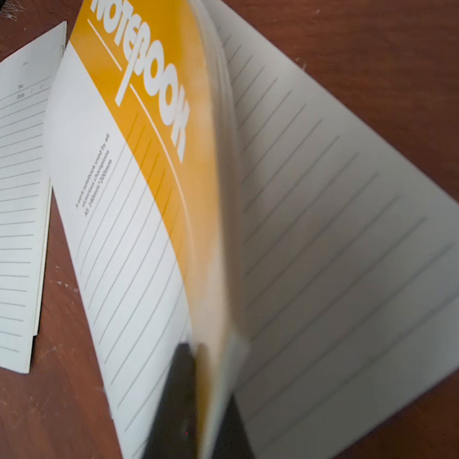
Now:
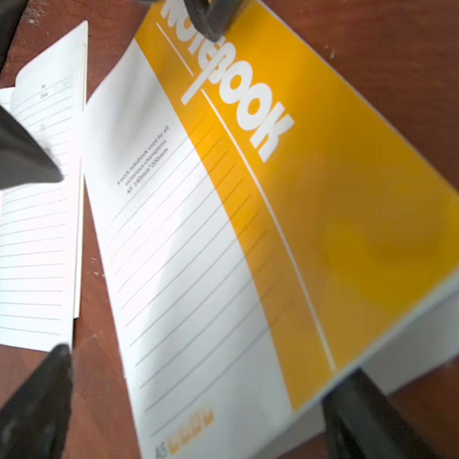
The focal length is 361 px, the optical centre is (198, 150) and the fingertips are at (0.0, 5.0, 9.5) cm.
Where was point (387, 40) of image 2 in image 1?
[357, 56]
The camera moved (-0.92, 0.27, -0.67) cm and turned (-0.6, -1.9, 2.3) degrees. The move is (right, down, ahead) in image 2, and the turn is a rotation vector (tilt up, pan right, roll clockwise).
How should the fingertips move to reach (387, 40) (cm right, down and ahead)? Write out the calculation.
In image 1: (357, 56)
Lens distortion: small
Corrected for the turn = (357, 56) rotated by (0.6, 1.9, -2.3) degrees = (368, 44)
Disparity in x = 368 - 387 = -19 px
Pixels from centre = 368 - 198 = 170 px
Depth = (focal length * move right - pixels from centre * move ahead) / disparity = (361 * (-0.92) - 170 * (-0.67)) / (-19) = (-332.12 - (-113.9)) / (-19) = -218.22 / (-19) = 11.5 cm
Right of the camera ~ 6.0 cm
Down from the camera ~ -3.3 cm
From the fingertips = (right, down, depth) - fingertips = (6.0, -3.3, 11.5) - (0.0, 5.0, 9.5) = (6.0, -8.3, 2.0) cm
Is that point where the fingertips would close? no
